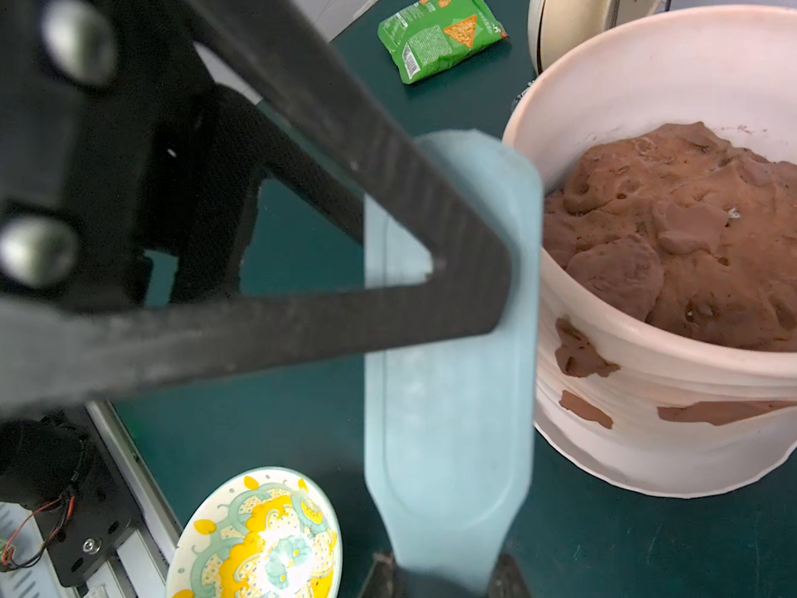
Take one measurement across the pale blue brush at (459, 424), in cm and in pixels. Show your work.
True span ≈ 3.1 cm
Endpoints: (365, 421), (532, 427)
Span in pixels = √((532 - 365)² + (427 - 421)²) = 167 px
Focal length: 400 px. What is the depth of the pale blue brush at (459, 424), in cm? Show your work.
Depth = focal length · true span / span in pixels = 400 · 3.1 / 167 = 7.4 cm
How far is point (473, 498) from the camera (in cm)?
7.4
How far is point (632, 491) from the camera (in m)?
0.290
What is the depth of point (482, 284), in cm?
7.0
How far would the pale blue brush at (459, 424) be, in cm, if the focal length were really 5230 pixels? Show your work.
Depth = focal length · true span / span in pixels = 5230 · 3.1 / 167 = 97.1 cm
